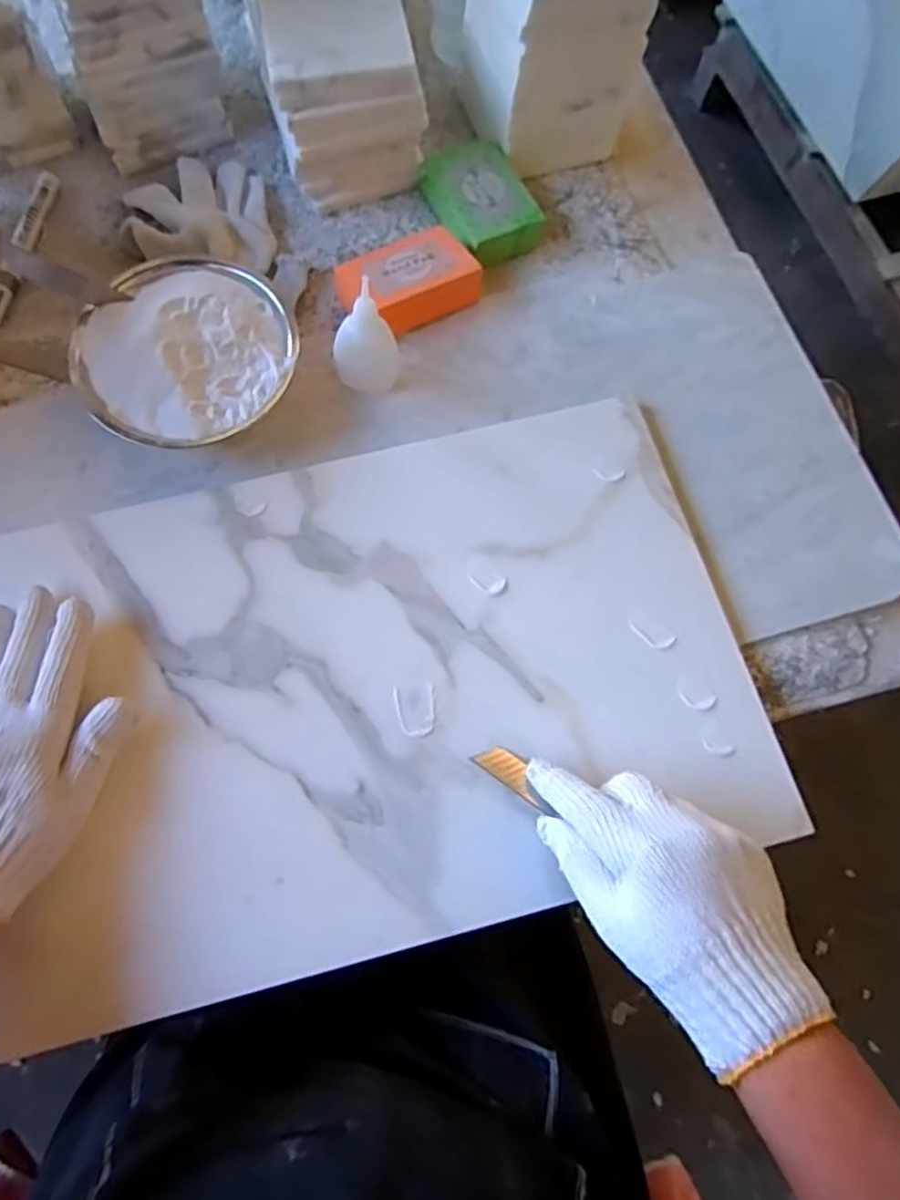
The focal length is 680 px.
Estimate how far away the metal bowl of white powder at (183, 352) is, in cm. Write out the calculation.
Edge pixels: (67, 352), (300, 352)
Physical span ≈ 16.1 cm
Apparent span = 300 − 67 = 233 px
Distance from the camera = focal length × physical span ÷ apparent span = 680 × 16.1 ÷ 233 = 47.0 cm
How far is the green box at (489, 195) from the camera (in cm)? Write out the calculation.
Edge pixels: (445, 150), (517, 257)
Physical span ≈ 10.1 cm
Apparent span = √((517 − 445)² + (257 − 150)²) = 129 px
Distance from the camera = focal length × physical span ÷ apparent span = 680 × 10.1 ÷ 129 = 53.2 cm
